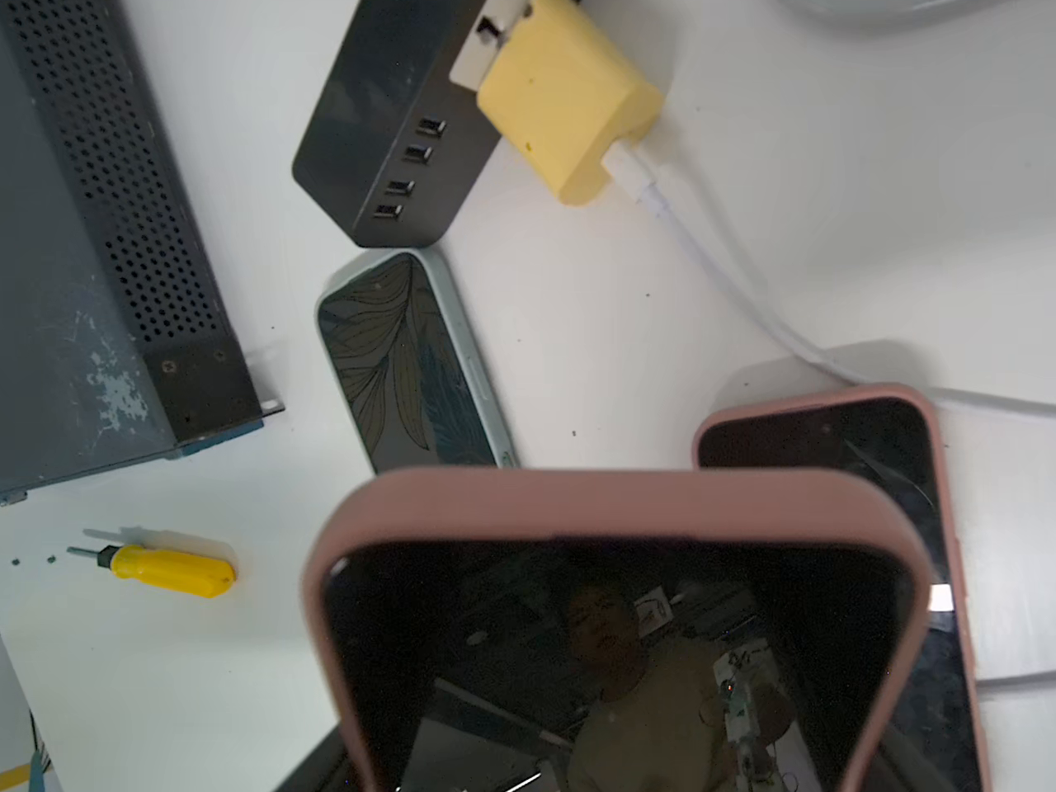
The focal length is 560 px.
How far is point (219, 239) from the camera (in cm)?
27.7
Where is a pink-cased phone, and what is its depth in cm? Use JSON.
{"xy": [416, 504], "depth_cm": 6.1}
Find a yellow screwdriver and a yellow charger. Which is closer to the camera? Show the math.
Yellow screwdriver: at (168, 569), depth: about 33.0 cm
Yellow charger: at (564, 95), depth: about 16.6 cm
Depths: 16.6 < 33.0
Answer: yellow charger
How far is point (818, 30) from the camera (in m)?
0.161
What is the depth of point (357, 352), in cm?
24.3
